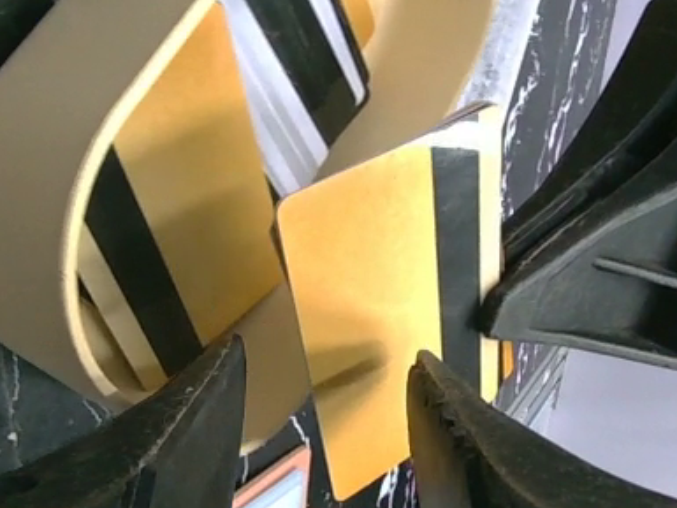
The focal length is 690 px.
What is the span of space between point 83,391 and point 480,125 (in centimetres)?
9.4

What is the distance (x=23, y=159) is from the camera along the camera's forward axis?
11.2 centimetres

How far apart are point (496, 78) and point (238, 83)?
0.777 feet

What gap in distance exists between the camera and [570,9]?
48.0 cm

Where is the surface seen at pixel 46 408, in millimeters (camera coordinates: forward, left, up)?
(164, 71, -37)

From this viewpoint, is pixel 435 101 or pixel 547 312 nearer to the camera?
pixel 547 312

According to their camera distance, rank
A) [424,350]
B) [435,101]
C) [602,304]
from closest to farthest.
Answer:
[424,350] < [602,304] < [435,101]

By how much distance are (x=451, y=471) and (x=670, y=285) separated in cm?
12.4

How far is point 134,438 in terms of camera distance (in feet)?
0.301

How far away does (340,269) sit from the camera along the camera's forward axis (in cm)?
13.7

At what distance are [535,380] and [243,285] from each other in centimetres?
55.4

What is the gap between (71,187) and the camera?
10.5cm

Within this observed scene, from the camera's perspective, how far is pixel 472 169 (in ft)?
0.474

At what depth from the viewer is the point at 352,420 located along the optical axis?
0.157 metres

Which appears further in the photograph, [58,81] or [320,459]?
[320,459]

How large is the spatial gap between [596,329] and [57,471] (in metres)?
0.152

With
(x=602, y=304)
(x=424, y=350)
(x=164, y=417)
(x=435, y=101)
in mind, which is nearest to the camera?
(x=164, y=417)

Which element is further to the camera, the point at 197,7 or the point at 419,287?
the point at 419,287

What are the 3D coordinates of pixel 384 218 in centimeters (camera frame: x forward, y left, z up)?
(13.7, -0.9, 0.7)

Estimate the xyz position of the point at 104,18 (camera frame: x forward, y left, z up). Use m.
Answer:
(0.123, 0.042, 0.042)

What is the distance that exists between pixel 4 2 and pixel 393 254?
0.090 metres

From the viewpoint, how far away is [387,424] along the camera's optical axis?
164 millimetres

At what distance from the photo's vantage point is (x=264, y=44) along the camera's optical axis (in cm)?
17.5
